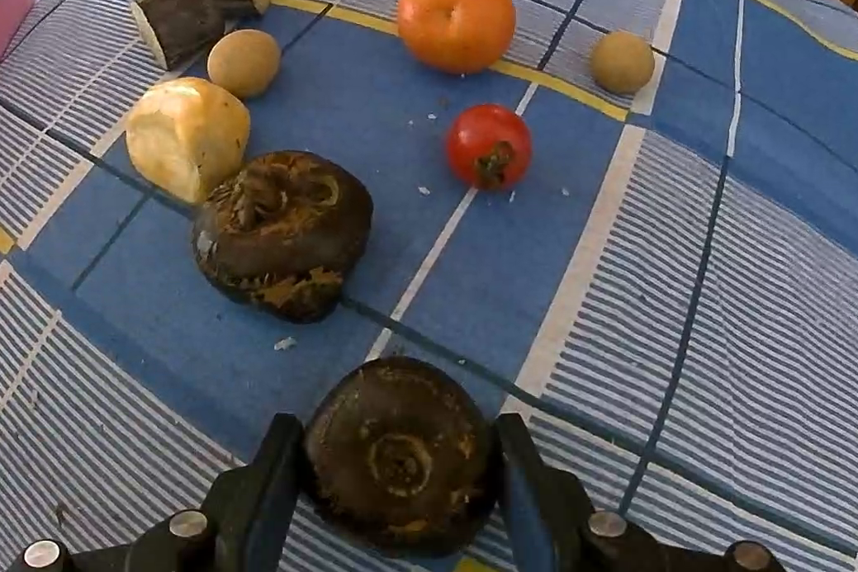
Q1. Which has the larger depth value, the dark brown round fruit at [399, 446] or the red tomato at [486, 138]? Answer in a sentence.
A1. Looking at the dark brown round fruit at [399, 446] and the red tomato at [486, 138], the one further back is the red tomato.

